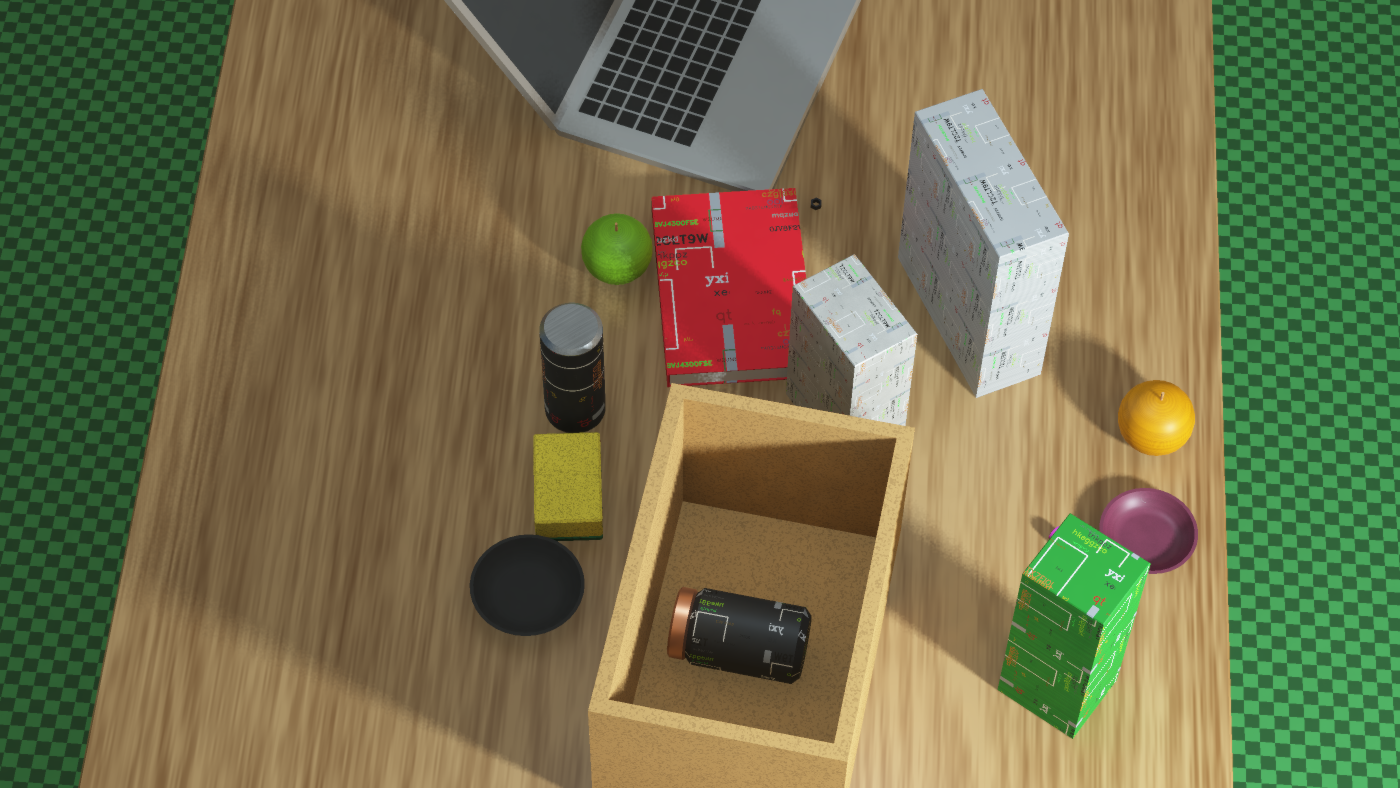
What distance is there between the bowl at 527,585 and the box at 849,346? Answer in metres.
They're about 0.34 metres apart.

Guess how far the bowl at 527,585 is from the lens. Answer in metres.
Roughly 2.47 metres from the viewpoint.

How far does the point at 969,720 sit from the can at 573,367? Answer in metres.
Estimated: 0.44 metres.

I want to know how far the point at 626,153 is from the camera. Answer in metres.
The camera is 2.70 metres from the point at 626,153.

